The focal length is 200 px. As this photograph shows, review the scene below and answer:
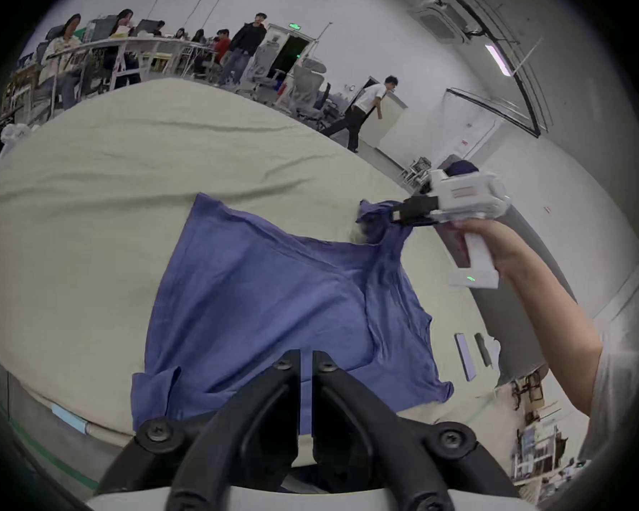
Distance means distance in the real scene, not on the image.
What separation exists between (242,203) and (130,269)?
0.24 m

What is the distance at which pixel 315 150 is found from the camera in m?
0.82

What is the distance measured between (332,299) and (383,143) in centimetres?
789.5

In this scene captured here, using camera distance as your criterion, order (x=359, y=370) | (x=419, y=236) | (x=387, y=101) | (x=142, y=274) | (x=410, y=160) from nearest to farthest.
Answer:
(x=142, y=274) < (x=359, y=370) < (x=419, y=236) < (x=387, y=101) < (x=410, y=160)

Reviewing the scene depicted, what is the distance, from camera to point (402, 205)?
381mm

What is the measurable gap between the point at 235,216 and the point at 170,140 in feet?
1.02

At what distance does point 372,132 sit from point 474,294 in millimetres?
7143

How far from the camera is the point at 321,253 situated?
0.40 meters

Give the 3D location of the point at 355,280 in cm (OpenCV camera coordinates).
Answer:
(7.3, 5.1, 40.4)

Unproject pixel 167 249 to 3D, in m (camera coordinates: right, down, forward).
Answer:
(-0.208, -0.010, 0.231)

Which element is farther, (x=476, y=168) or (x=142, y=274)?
(x=476, y=168)

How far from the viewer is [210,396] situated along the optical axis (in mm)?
158

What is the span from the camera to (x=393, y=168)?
6.22m

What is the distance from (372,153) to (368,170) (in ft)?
18.20

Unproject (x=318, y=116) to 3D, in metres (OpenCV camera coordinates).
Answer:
(0.001, -2.192, 2.745)

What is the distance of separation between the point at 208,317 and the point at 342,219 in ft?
1.39

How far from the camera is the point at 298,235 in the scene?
1.328 feet

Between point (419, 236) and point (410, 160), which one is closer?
point (419, 236)

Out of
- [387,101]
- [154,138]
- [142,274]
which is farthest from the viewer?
[387,101]

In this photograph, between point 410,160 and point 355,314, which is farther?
point 410,160

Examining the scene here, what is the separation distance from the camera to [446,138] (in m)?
6.20

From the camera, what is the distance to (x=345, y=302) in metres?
0.35

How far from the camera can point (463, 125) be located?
567.7 cm
